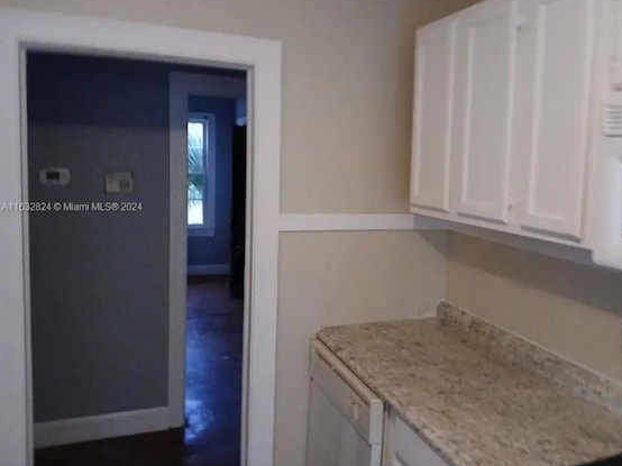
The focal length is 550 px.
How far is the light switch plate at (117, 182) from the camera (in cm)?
317.0
